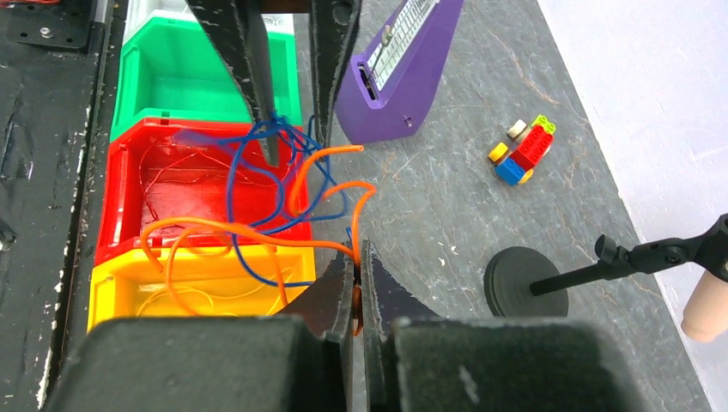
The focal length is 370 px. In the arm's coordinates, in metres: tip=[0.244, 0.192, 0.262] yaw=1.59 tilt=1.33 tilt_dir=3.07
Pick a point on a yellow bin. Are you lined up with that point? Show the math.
Yellow bin: pixel (215, 287)
Going straight down, the gripper lands at: (280, 325)
Error right in the picture ~ -0.065 m
Error up in the picture ~ 0.032 m
Picture right, in the arm's axes = (cos(yaw), sin(yaw)) = (cos(1.59), sin(1.59)) = (-0.019, 1.000)
Picture up, in the arm's axes = (-sin(yaw), cos(yaw)) = (-1.000, -0.019)
Move = error right * picture right + error up * picture up = -0.065 * (-0.019, 1.000) + 0.032 * (-1.000, -0.019) = (-0.031, -0.066) m
Target = tip + move = (0.244, 0.192) + (-0.031, -0.066) = (0.213, 0.126) m
Length of the move = sqrt((-0.031)**2 + (-0.066)**2) = 0.073 m
Lined up (within 0.02 m)? 0.073 >= 0.02, so no
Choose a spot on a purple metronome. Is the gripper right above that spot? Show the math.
Purple metronome: pixel (392, 75)
Going straight down, the gripper lands at: (280, 325)
Error right in the picture ~ 0.087 m
Error up in the picture ~ 0.251 m
Picture right, in the arm's axes = (cos(yaw), sin(yaw)) = (cos(1.59), sin(1.59)) = (-0.019, 1.000)
Picture up, in the arm's axes = (-sin(yaw), cos(yaw)) = (-1.000, -0.019)
Move = error right * picture right + error up * picture up = 0.087 * (-0.019, 1.000) + 0.251 * (-1.000, -0.019) = (-0.253, 0.082) m
Target = tip + move = (0.244, 0.192) + (-0.253, 0.082) = (-0.009, 0.274) m
Length of the move = sqrt((-0.253)**2 + 0.082**2) = 0.266 m
Lined up (within 0.02 m)? 0.266 >= 0.02, so no
